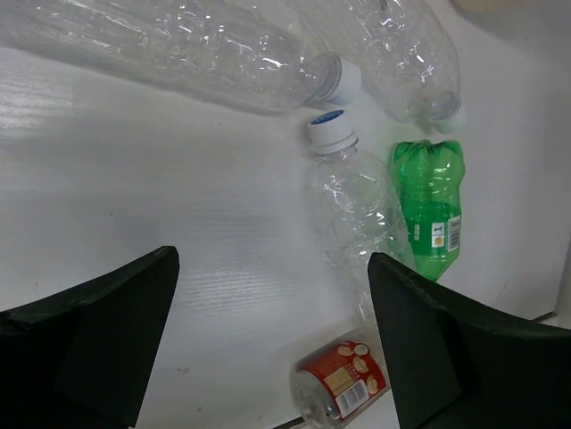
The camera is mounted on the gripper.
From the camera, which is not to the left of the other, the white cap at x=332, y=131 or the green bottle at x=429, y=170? the green bottle
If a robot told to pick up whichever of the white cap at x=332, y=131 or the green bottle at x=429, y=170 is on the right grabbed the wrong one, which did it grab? the white cap
